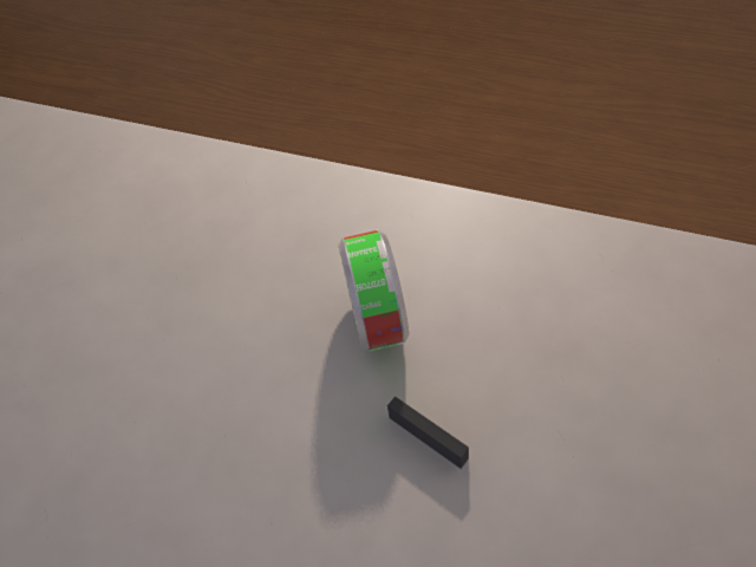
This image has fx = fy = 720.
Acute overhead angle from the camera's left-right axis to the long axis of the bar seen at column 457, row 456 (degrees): 39
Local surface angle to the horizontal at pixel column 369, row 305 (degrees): 47
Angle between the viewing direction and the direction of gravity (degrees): 35
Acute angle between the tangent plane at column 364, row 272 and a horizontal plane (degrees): 16
